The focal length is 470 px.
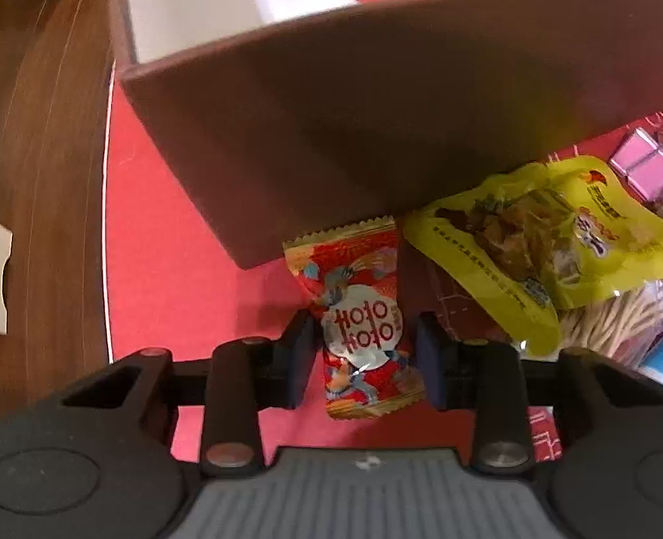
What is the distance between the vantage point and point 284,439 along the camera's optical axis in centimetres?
15.9

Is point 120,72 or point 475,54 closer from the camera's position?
point 120,72

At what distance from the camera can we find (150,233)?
0.589 ft

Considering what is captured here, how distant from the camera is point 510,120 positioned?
5.12 inches

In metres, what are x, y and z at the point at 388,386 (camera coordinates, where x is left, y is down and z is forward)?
(-0.018, 0.038, 0.146)

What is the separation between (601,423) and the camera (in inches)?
2.53

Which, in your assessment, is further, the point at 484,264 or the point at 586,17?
the point at 484,264

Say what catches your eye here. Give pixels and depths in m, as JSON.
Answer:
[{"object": "red mat", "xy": [171, 222], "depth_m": 0.181}]

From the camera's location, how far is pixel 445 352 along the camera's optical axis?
0.344 ft

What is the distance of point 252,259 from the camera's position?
0.534 ft

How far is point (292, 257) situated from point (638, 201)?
16.0cm

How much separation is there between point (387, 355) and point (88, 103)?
3.383 ft

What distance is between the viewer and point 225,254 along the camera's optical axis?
17.7 centimetres

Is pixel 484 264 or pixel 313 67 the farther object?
pixel 484 264

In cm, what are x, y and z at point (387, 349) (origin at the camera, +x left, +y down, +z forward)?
(-1.7, 2.5, 14.6)

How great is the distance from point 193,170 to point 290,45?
3.7 centimetres

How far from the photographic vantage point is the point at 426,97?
0.328 ft

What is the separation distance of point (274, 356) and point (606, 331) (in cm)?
11.5
